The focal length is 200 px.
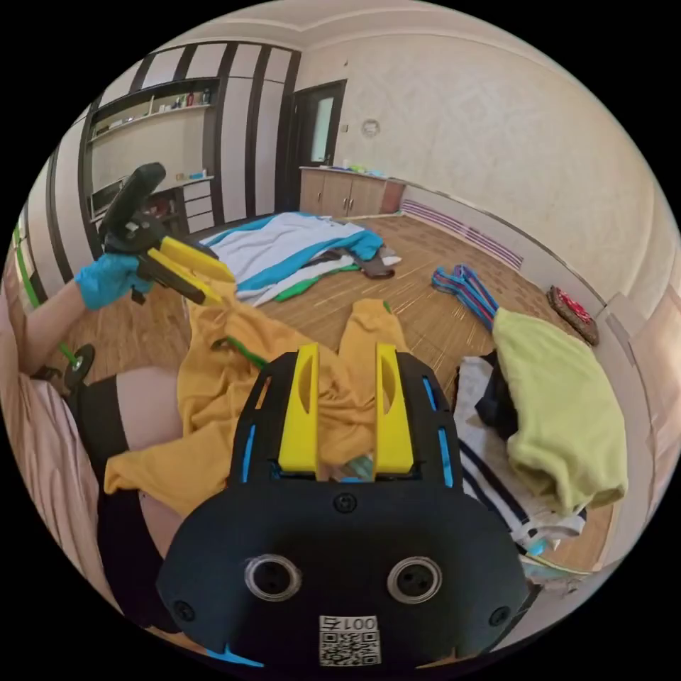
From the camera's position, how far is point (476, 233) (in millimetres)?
1553

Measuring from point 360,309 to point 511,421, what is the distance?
388mm

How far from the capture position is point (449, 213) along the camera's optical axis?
1643 millimetres

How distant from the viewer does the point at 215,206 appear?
85.39 inches

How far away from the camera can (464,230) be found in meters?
1.614

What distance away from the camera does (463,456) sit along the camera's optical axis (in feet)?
0.681

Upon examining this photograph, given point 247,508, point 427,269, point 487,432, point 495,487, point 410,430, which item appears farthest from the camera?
point 427,269

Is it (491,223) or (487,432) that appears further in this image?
(491,223)

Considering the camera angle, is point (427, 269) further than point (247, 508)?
Yes

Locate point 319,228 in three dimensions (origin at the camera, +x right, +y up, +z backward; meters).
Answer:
(-0.096, 0.525, -0.804)

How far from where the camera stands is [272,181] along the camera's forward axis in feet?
8.208

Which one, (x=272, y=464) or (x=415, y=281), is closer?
(x=272, y=464)

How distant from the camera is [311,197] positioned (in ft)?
6.746

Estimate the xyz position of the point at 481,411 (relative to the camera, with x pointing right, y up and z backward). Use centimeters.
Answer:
(19.2, -8.9, -22.5)

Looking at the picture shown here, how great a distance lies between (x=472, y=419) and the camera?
251mm

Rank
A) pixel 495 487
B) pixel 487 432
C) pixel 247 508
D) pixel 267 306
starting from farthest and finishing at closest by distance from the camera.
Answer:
pixel 267 306
pixel 487 432
pixel 495 487
pixel 247 508

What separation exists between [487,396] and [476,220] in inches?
84.95

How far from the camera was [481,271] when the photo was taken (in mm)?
1098

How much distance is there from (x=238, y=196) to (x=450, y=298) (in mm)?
3319

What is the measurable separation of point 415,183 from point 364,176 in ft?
1.939

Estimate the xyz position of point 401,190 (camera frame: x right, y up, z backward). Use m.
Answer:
(0.663, 1.688, -1.736)

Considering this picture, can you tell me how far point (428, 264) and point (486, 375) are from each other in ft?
2.523

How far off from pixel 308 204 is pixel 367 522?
2796 mm
